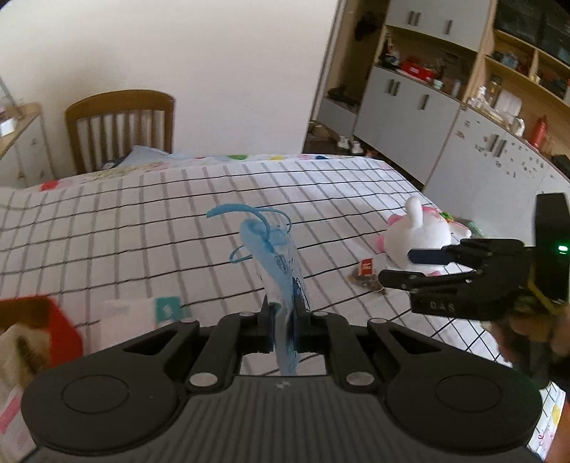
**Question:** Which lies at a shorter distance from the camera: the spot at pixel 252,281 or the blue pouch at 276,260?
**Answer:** The blue pouch at 276,260.

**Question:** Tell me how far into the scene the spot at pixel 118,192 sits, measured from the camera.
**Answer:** 14.3 inches.

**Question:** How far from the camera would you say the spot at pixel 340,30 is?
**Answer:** 87.7 inches.

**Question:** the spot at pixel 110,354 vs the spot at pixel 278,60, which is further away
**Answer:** The spot at pixel 278,60.

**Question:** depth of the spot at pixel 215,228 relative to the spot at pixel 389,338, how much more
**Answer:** 10.7 inches.

